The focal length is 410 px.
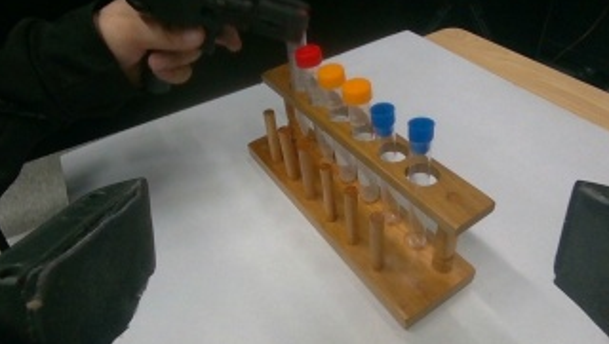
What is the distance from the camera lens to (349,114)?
30.1 centimetres

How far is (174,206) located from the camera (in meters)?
0.40

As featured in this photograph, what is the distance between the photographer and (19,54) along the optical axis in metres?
0.31

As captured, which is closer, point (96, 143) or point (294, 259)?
point (294, 259)

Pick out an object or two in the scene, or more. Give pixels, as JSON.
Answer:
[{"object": "rack", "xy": [366, 179]}]

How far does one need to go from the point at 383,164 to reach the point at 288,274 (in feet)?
0.38

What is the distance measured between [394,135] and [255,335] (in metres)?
0.17

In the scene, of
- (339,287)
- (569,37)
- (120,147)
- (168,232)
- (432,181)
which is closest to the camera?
(432,181)

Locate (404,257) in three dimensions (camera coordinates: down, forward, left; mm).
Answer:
(64, 309, -75)

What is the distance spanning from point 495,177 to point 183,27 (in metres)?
0.30

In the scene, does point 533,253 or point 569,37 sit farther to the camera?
point 569,37

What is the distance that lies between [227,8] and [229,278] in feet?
0.67

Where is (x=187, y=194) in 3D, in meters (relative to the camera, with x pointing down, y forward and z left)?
(0.022, 0.406, 0.114)

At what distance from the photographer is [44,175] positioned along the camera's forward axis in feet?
4.89

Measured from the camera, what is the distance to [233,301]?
1.032 ft

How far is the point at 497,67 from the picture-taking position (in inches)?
21.99

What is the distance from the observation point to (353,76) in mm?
540

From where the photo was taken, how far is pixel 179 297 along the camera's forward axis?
322mm
